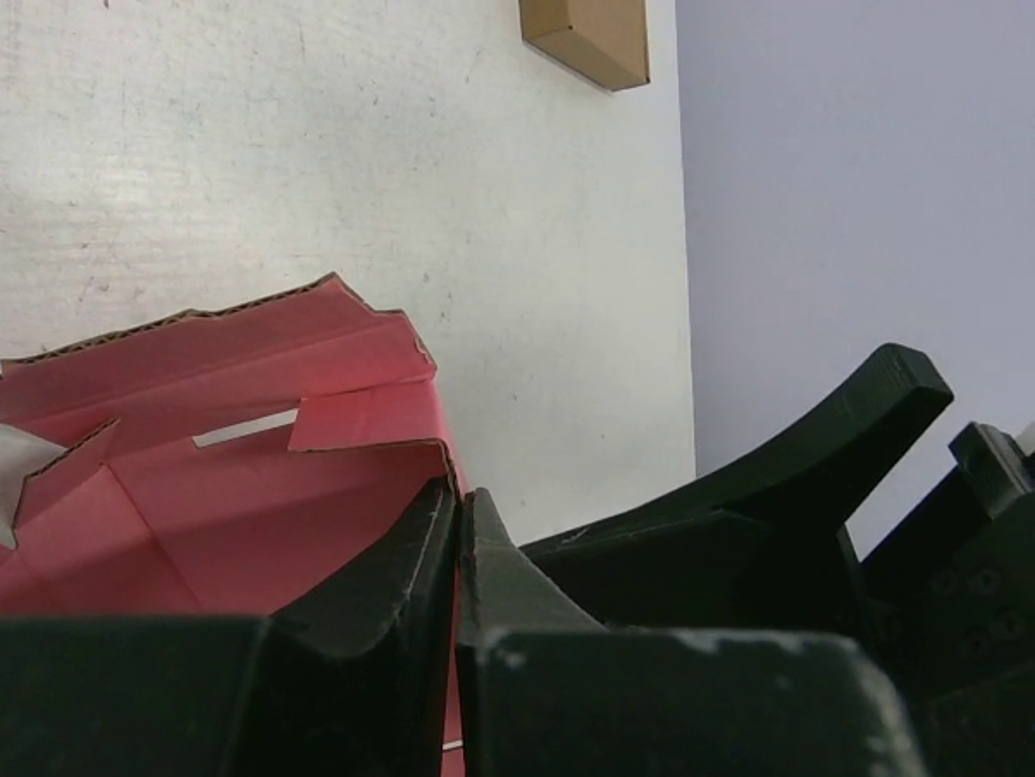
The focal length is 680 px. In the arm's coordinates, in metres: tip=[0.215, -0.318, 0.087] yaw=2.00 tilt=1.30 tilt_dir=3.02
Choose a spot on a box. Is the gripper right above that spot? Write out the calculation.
Box: at (596, 35)
Spot straight below the gripper: (230, 491)
Offset right in the image ≈ 0.191 m
Offset up in the image ≈ 0.235 m
Image right, in the arm's axes = (cos(yaw), sin(yaw)) = (cos(2.00), sin(2.00)) = (-0.416, 0.909)
Image up, in the arm's axes = (-sin(yaw), cos(yaw)) = (-0.909, -0.416)
Move = offset right × image right + offset up × image up = 0.191 × (-0.416, 0.909) + 0.235 × (-0.909, -0.416) = (-0.293, 0.076) m
Target = tip + move = (0.215, -0.318) + (-0.293, 0.076) = (-0.078, -0.242) m
Distance to move = √((-0.293)² + 0.076²) = 0.303 m
Lined up (within 0.02 m)? 0.303 ≥ 0.02, so no
